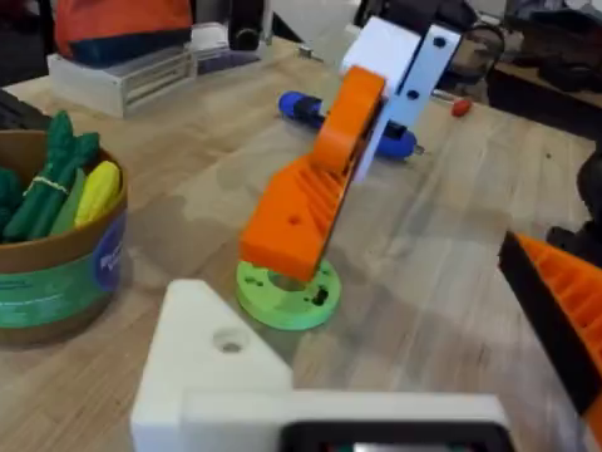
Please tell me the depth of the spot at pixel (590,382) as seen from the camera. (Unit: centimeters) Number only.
12
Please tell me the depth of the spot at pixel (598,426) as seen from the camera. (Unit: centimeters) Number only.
11
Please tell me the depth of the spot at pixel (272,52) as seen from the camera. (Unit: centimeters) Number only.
92
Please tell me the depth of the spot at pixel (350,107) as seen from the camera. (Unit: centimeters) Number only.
22
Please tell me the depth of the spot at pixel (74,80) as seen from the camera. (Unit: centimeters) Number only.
58
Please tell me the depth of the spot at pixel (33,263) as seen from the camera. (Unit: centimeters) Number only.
26
